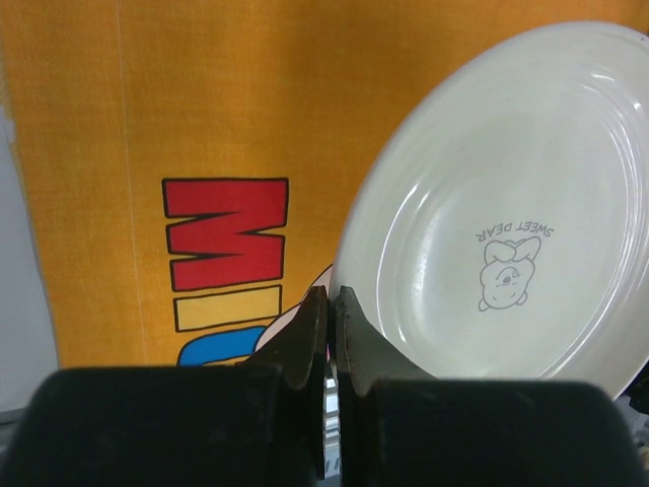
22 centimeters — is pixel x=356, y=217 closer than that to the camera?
Yes.
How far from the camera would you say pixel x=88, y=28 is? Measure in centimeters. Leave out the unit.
18
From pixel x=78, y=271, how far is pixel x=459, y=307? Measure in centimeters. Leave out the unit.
21
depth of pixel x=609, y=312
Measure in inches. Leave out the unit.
8
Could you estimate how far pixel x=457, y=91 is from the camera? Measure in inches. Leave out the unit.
5
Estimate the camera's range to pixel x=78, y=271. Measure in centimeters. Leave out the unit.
22
